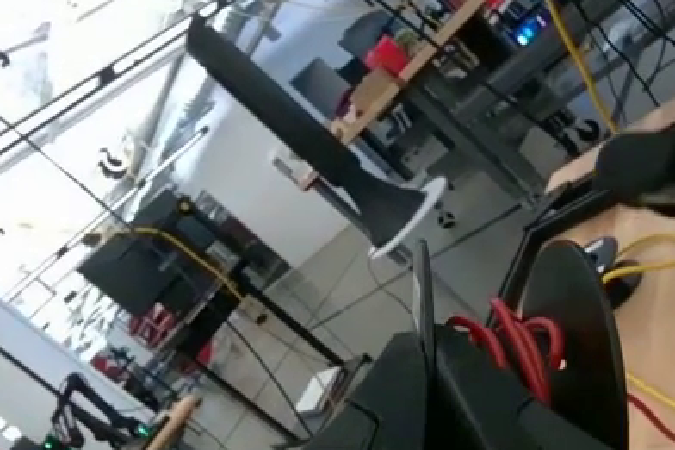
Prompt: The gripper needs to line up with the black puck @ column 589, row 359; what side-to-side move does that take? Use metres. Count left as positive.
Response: -0.035

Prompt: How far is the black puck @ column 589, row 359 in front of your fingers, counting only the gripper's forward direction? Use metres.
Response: 0.008

